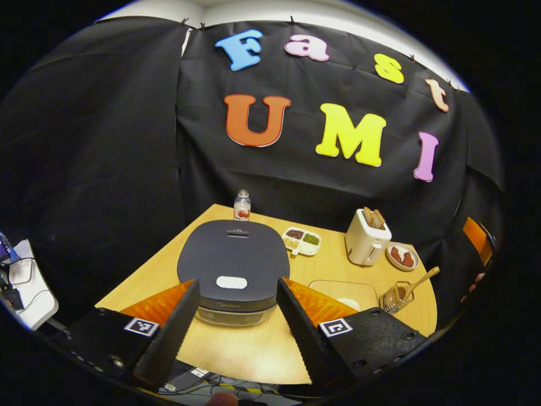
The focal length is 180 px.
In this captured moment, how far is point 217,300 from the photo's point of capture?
21.5 cm

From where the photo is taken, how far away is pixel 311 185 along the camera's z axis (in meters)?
0.804

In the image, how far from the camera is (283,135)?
2.442 ft

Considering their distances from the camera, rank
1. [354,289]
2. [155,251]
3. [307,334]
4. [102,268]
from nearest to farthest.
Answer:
[307,334], [354,289], [102,268], [155,251]

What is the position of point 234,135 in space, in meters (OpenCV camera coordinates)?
(-0.157, -0.356, 0.768)

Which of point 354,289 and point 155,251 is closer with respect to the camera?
point 354,289

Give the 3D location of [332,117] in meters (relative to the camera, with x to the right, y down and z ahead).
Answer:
(0.290, -0.430, 0.686)

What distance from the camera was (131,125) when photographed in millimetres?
528

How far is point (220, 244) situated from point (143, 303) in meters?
0.256

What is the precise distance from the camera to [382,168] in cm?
72.3

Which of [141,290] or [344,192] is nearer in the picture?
[141,290]

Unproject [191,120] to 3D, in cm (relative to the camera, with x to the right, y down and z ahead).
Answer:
(-37.3, -46.5, 73.6)

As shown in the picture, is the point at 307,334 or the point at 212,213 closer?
the point at 307,334

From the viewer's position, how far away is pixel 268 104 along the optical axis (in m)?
0.696

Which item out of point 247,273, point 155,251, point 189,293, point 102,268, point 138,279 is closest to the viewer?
point 189,293

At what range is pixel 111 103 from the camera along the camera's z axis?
1.271ft

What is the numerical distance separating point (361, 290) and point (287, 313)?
48.6 centimetres

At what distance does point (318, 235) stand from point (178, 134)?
0.854 metres

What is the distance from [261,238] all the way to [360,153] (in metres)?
0.658

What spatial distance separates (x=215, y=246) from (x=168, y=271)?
0.816 ft

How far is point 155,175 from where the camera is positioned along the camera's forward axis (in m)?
0.746

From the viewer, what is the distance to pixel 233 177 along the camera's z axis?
2.718ft

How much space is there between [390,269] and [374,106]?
80.0cm
